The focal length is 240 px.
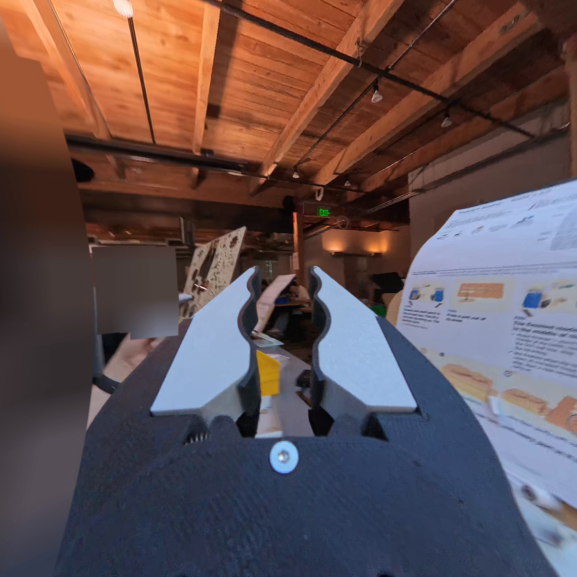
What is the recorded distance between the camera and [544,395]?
263 millimetres

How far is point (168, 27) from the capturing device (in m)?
2.195

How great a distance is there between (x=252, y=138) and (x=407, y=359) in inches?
179.80

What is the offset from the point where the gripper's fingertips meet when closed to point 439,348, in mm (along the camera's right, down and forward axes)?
(241, 109, 231)

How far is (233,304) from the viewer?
0.332 ft

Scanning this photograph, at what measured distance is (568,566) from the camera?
0.953 ft

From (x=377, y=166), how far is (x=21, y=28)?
504.3 cm

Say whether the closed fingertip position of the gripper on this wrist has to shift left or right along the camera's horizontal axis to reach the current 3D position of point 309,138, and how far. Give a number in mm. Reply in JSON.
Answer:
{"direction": "right", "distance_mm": 351}

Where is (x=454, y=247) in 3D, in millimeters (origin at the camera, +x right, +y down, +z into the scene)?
(292, -72, 425)

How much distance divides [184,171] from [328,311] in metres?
5.789

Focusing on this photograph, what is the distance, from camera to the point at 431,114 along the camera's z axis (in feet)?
11.290

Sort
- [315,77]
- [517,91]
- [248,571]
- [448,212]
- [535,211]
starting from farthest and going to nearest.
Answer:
[448,212] → [517,91] → [315,77] → [535,211] → [248,571]

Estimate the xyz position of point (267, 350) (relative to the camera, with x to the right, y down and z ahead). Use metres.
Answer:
(-0.126, 0.365, 1.416)

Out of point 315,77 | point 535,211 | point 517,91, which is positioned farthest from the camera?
point 517,91

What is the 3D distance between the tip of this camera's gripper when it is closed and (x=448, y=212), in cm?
555.6

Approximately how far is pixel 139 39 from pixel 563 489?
3.681 meters

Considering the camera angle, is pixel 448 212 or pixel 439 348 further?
pixel 448 212

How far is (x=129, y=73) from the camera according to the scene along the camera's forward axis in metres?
2.651

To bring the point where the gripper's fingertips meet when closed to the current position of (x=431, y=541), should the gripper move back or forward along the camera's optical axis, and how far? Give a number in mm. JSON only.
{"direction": "back", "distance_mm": 113}

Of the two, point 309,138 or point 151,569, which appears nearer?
point 151,569

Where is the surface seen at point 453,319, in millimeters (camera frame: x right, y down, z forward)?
(257, 48, 378)

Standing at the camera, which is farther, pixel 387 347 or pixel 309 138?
pixel 309 138

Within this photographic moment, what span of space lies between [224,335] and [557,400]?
0.361 meters

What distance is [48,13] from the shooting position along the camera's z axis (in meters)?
1.944

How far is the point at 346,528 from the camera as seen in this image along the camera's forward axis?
1.62 inches

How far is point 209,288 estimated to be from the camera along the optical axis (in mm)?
394

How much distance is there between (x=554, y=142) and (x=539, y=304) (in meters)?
4.853
